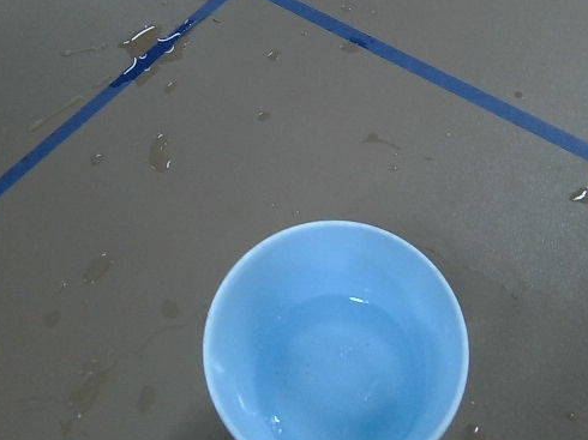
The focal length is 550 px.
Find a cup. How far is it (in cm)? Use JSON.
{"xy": [335, 336], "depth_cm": 22.5}
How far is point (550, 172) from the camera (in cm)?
27.2
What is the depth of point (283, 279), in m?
0.200
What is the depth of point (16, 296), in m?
0.263
